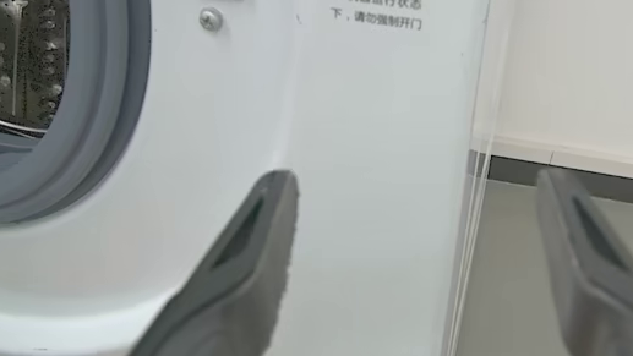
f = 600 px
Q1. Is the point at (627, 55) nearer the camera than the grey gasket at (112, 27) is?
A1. no

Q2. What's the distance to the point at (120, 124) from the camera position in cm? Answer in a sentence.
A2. In camera coordinates, the point at (120, 124) has a depth of 27.9 cm.

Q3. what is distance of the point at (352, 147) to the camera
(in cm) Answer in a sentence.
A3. From the viewpoint of this photo, the point at (352, 147) is 21.8 cm away.

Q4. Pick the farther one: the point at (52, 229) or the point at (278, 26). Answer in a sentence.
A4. Between the point at (52, 229) and the point at (278, 26), the one lying at greater depth is the point at (52, 229).

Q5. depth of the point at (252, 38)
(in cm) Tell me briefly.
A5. The camera depth at the point at (252, 38) is 22.9 cm.

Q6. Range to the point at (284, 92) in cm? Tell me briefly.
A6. The point at (284, 92) sits 22.2 cm from the camera.

